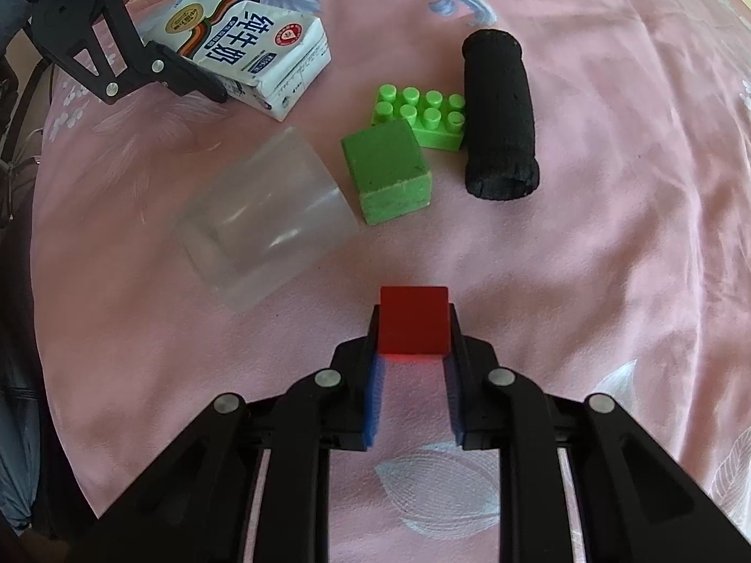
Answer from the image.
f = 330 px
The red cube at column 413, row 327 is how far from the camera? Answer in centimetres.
9.0 centimetres.
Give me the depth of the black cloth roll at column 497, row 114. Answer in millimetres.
131 millimetres.
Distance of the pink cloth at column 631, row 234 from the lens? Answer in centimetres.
14.5 centimetres.
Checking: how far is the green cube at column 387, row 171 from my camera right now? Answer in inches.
4.8 inches.
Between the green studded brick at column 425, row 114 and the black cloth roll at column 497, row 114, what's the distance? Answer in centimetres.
3.2 centimetres.
